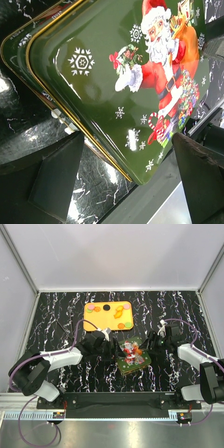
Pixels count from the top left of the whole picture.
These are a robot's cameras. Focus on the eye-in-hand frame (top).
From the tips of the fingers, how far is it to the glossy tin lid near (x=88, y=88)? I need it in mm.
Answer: 64 mm
